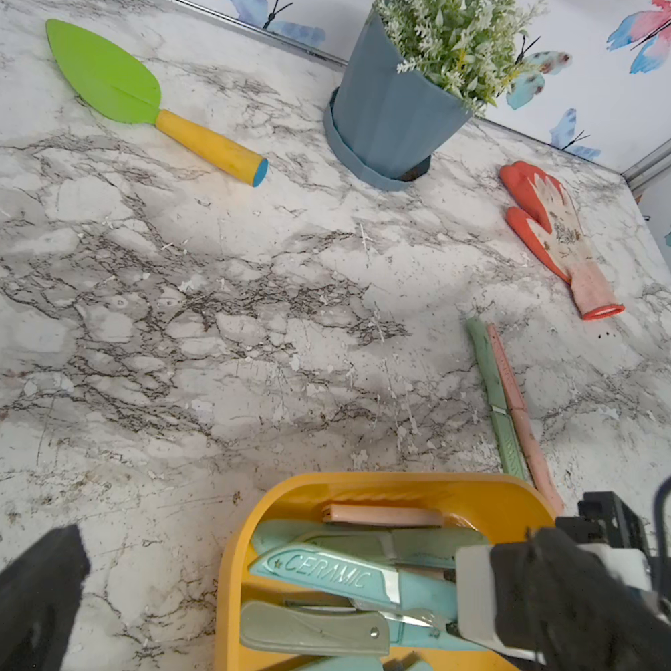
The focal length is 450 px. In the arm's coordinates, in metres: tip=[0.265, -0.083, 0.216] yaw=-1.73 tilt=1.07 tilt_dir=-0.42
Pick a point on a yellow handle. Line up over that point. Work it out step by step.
Yellow handle: pixel (224, 152)
Spot straight below the gripper: (142, 571)
Offset right in the picture ~ 0.015 m
Offset up in the picture ~ 0.291 m
Picture right, in the arm's axes = (cos(yaw), sin(yaw)) = (cos(-1.73), sin(-1.73)) = (-0.159, -0.987)
Picture up, in the arm's axes = (-sin(yaw), cos(yaw)) = (0.987, -0.159)
Move = offset right * picture right + offset up * picture up = 0.015 * (-0.159, -0.987) + 0.291 * (0.987, -0.159) = (0.285, -0.061) m
Target = tip + move = (0.265, -0.083) + (0.285, -0.061) = (0.550, -0.144) m
Distance to move = sqrt(0.285**2 + (-0.061)**2) = 0.291 m
Lined up before moving (within 0.02 m)? 0.291 >= 0.02, so no
